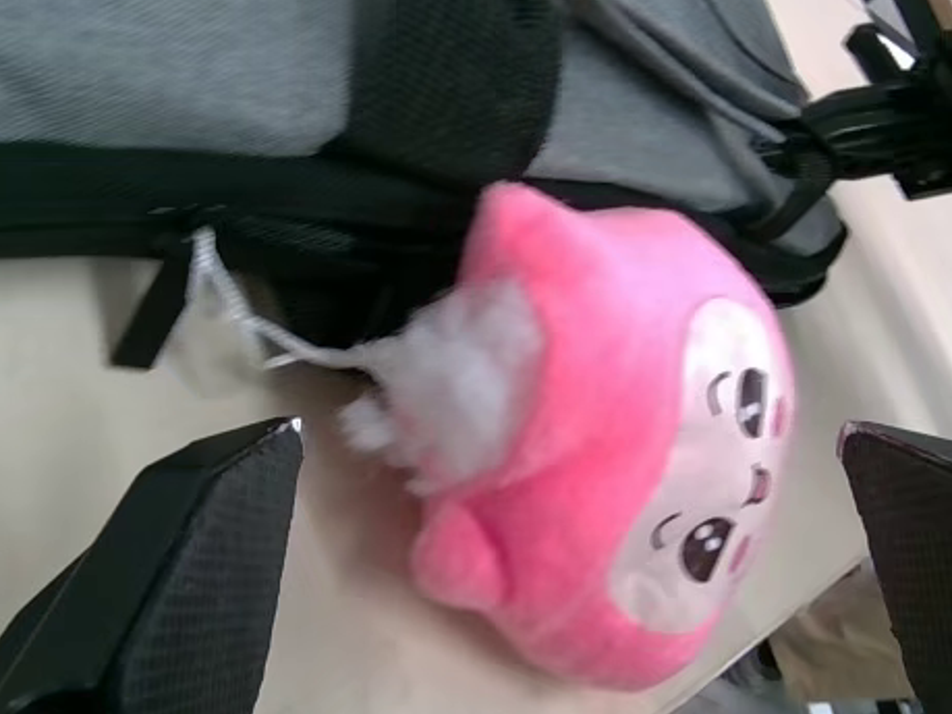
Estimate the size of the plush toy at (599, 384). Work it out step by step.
Real size ~ 9.1 cm
Edges: (456, 606), (698, 231)
Size in the image = sqrt((698 - 456)**2 + (606 - 231)**2) = 446 px
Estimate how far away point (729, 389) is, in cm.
15.6
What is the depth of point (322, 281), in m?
0.155
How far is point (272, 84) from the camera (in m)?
0.133
